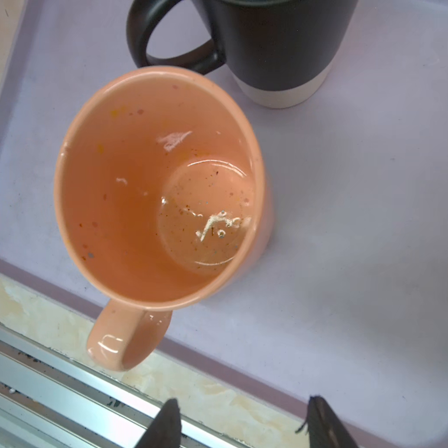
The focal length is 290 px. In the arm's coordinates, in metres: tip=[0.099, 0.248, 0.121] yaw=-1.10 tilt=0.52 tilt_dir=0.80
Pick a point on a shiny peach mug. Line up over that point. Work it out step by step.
Shiny peach mug: at (162, 199)
Where the gripper would land: (268, 329)
Error right in the image: about -0.073 m
Error up in the image: about 0.085 m
Image right, in the arm's axes = (cos(yaw), sin(yaw)) = (cos(-1.10), sin(-1.10)) = (0.454, -0.891)
Image up, in the arm's axes = (-sin(yaw), cos(yaw)) = (0.891, 0.454)
Move = error right * image right + error up * image up = -0.073 * (0.454, -0.891) + 0.085 * (0.891, 0.454) = (0.043, 0.104) m
Target = tip + move = (0.099, 0.248) + (0.043, 0.104) = (0.142, 0.352) m
Distance to move = sqrt(0.043^2 + 0.104^2) = 0.113 m
Lined up already (within 0.02 m)? 0.113 >= 0.02, so no
